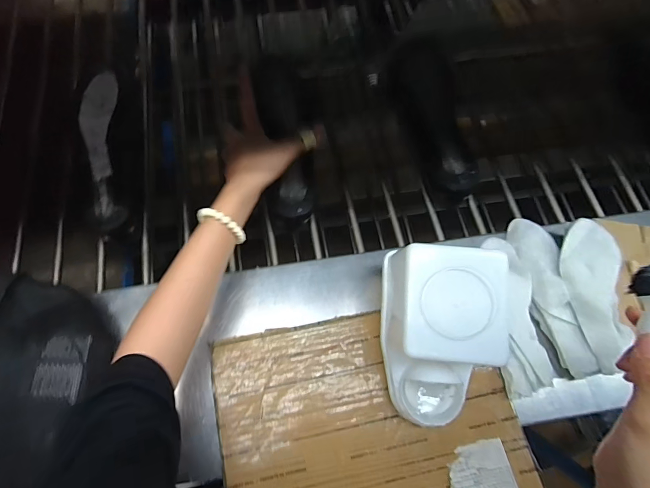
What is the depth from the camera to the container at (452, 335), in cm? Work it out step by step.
Opposite edges: (443, 245), (443, 426)
True size across the line of sight ≈ 18.7 cm
Size in pixels = 426 - 245 = 181 px
Focal length ≈ 370 px
Depth = focal length · true size / size in pixels = 370 · 18.7 / 181 = 38.2 cm
